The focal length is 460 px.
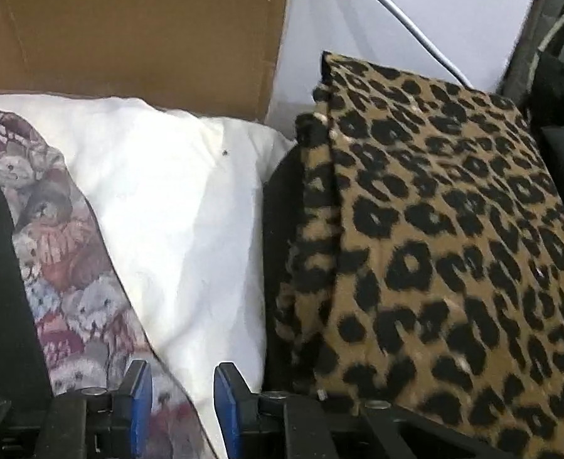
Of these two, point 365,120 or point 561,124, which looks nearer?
point 365,120

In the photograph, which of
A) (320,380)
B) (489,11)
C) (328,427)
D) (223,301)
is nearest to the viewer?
(328,427)

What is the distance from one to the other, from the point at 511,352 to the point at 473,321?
27 millimetres

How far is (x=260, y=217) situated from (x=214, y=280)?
57 millimetres

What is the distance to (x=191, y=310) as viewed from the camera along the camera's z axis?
0.776 feet

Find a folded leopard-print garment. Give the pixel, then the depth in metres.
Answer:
(458,249), 0.205 metres

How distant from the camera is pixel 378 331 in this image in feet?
0.582

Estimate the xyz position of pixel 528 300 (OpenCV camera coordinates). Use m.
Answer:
(0.127, 0.033, 0.212)

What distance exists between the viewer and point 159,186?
29.7 centimetres

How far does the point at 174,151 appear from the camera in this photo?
0.324 meters

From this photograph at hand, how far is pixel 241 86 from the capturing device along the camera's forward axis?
1.247 feet

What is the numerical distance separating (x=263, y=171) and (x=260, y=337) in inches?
5.50

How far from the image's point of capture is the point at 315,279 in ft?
0.610

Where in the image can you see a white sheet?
[189,211]

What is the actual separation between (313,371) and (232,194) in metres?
0.152

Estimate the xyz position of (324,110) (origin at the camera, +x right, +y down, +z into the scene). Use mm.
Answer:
(25, -66, 256)

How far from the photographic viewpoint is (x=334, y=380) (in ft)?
0.574

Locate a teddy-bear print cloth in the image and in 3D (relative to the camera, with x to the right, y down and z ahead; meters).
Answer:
[69, 263], at (-0.117, 0.018, 0.240)

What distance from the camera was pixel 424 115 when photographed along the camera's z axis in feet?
1.013

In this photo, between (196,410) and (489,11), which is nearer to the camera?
(196,410)
